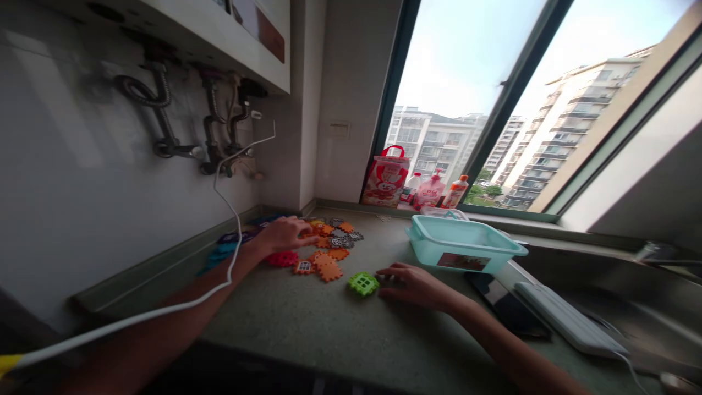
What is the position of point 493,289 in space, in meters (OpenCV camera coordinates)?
(0.326, 0.280, 0.418)

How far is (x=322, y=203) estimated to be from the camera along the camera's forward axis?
81.2 centimetres

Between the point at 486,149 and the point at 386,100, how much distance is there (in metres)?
0.497

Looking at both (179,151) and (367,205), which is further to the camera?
(367,205)

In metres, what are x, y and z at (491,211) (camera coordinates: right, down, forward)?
(0.676, 0.091, 0.865)

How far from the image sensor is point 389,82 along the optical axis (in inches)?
25.34

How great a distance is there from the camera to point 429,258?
474 mm

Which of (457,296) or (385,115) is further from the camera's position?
(385,115)

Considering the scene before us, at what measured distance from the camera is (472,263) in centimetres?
46.6

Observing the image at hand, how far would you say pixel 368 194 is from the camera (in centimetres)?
75.6

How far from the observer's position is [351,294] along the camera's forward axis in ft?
1.192

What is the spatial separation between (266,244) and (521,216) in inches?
43.79

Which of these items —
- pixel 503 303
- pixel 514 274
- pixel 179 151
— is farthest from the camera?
pixel 514 274

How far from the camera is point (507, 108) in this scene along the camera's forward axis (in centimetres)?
65.8

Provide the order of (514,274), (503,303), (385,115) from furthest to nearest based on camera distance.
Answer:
(385,115)
(514,274)
(503,303)

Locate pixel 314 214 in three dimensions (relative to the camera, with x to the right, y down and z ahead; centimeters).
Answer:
(-15.6, 9.6, 72.2)

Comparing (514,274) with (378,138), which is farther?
(378,138)

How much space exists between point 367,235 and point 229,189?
19.05 inches

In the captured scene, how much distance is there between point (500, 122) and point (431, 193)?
43.3cm

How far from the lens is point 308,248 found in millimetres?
487

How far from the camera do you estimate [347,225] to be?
2.088 ft

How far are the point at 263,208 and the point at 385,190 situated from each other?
1.673 ft

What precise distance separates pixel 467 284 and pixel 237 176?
0.729 meters
